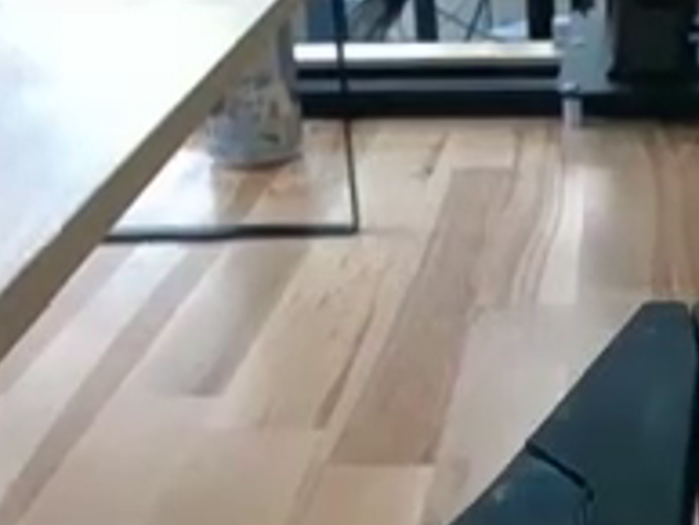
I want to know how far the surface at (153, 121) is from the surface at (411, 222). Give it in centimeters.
30.4 cm
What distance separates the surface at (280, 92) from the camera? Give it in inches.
27.7 in
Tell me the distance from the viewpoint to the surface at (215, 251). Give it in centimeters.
61.3 cm
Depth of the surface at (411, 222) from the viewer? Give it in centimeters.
62.1 cm
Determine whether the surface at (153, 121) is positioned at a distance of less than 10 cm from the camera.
no
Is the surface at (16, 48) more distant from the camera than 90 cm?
no
